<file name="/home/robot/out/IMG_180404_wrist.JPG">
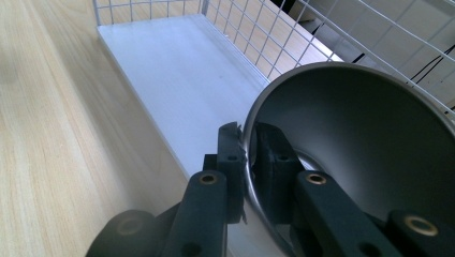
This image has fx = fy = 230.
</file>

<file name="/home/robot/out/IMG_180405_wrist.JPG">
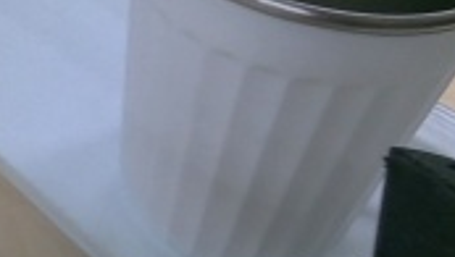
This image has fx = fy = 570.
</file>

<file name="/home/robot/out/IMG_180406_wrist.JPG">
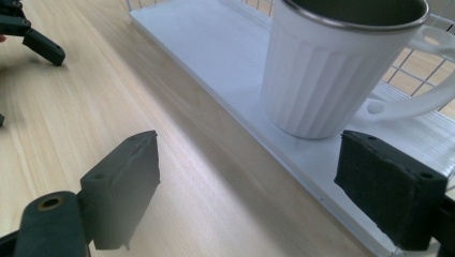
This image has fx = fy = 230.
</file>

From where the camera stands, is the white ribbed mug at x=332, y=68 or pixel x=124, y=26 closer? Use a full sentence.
Looking at the white ribbed mug at x=332, y=68 and pixel x=124, y=26, what sits nearer the lens is the white ribbed mug at x=332, y=68.
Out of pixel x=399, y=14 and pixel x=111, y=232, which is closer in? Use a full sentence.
When pixel x=399, y=14 and pixel x=111, y=232 are compared by distance to the camera, the closer is pixel x=111, y=232.
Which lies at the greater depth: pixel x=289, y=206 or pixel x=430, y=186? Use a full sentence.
Comparing how far pixel x=289, y=206 and pixel x=430, y=186 are from the camera, the farther is pixel x=289, y=206.
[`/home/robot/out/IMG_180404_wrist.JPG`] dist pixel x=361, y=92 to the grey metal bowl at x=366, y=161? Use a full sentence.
The grey metal bowl at x=366, y=161 lies at a distance from pixel x=361, y=92 of about 50 mm.
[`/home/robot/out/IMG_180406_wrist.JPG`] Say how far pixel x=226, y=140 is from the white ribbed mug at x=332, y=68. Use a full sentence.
The segment joining pixel x=226, y=140 and the white ribbed mug at x=332, y=68 has a length of 109 mm.
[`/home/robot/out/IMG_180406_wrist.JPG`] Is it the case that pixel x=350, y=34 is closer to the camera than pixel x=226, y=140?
Yes.
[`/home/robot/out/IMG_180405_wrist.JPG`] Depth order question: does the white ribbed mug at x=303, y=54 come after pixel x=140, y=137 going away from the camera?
No.
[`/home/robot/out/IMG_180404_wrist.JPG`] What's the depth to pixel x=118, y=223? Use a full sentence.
Relative to the camera, pixel x=118, y=223 sits at a depth of 57 mm.
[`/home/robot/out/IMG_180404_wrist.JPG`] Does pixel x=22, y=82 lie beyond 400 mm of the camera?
No.
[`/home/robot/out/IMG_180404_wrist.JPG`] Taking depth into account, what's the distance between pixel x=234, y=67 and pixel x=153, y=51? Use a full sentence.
The distance separating pixel x=234, y=67 and pixel x=153, y=51 is roughly 99 mm.
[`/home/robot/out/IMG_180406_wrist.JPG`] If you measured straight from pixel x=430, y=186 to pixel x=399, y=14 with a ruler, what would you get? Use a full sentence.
In the real scene, pixel x=430, y=186 and pixel x=399, y=14 are separated by 136 mm, point to point.
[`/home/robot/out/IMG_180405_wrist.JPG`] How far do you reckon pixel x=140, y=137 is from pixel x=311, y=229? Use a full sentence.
The 3D distance between pixel x=140, y=137 and pixel x=311, y=229 comes to 53 mm.
